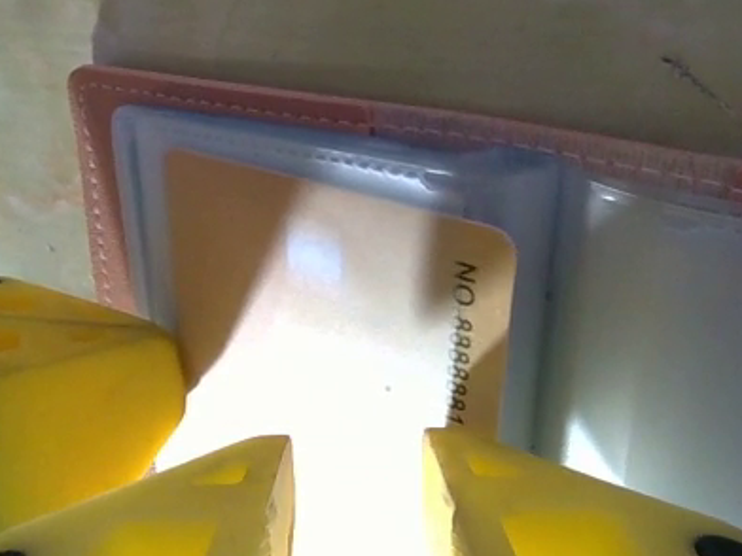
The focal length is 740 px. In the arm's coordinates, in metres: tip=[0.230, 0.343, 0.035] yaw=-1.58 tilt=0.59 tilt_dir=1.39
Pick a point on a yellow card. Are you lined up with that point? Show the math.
Yellow card: pixel (320, 292)
Spot straight below the gripper: (384, 438)
Gap right in the image ≈ -0.009 m
Gap up in the image ≈ 0.019 m
Image right, in the arm's axes = (cos(yaw), sin(yaw)) = (cos(-1.58), sin(-1.58)) = (-0.009, -1.000)
Image up, in the arm's axes = (-sin(yaw), cos(yaw)) = (1.000, -0.009)
Move = gap right × image right + gap up × image up = -0.009 × (-0.009, -1.000) + 0.019 × (1.000, -0.009) = (0.019, 0.009) m
Target = tip + move = (0.230, 0.343) + (0.019, 0.009) = (0.249, 0.352) m
Length of the move = √(0.019² + 0.009²) = 0.021 m
Lined up (within 0.02 m)? 0.021 ≥ 0.02, so no
